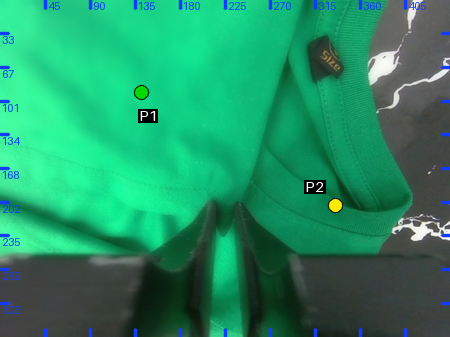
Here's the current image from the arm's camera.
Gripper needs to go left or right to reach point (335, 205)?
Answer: right
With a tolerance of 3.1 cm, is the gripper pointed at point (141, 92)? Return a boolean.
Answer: false
